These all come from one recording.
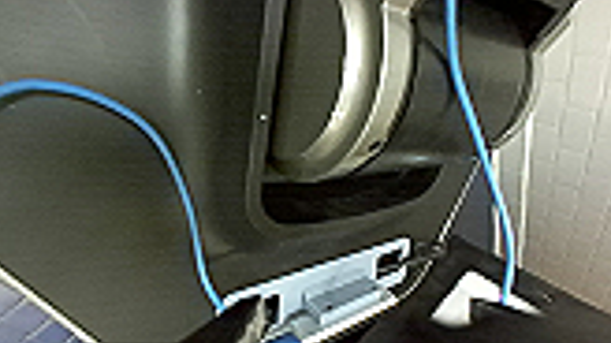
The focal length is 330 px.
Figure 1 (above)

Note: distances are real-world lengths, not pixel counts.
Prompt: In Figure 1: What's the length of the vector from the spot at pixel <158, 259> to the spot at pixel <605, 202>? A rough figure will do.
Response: around 1355 mm

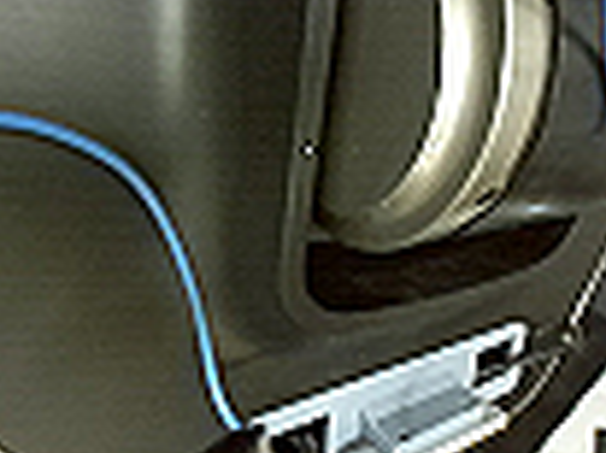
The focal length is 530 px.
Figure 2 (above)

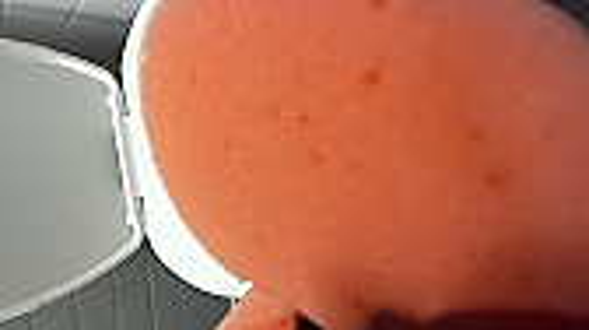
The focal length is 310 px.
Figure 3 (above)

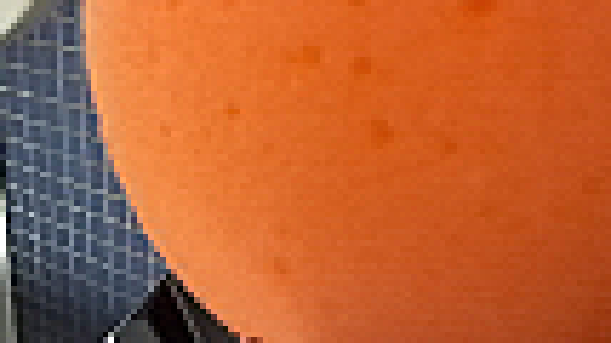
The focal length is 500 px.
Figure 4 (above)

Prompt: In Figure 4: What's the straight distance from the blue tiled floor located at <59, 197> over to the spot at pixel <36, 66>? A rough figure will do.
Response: around 254 mm

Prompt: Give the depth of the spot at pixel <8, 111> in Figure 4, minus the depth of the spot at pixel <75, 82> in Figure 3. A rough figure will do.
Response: 514 mm

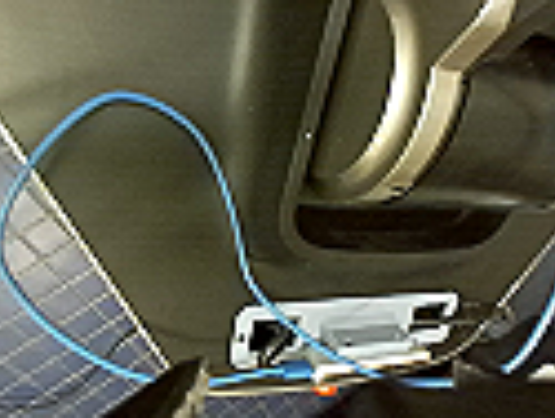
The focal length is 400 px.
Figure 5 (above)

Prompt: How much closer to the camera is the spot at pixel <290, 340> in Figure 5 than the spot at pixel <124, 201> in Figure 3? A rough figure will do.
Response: 191 mm

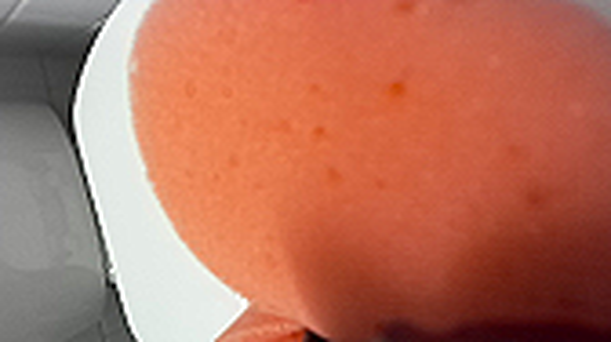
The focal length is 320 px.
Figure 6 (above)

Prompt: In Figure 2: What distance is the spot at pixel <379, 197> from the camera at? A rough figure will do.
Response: around 167 mm

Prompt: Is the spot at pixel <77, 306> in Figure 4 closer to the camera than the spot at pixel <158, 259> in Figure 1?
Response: no

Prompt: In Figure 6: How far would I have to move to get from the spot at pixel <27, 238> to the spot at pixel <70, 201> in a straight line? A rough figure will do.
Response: around 60 mm

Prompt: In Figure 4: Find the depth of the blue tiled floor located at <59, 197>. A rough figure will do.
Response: around 986 mm

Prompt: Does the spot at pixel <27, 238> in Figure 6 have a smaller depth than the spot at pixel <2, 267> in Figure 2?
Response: no

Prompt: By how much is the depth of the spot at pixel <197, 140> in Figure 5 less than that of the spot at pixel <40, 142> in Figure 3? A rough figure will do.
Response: 227 mm

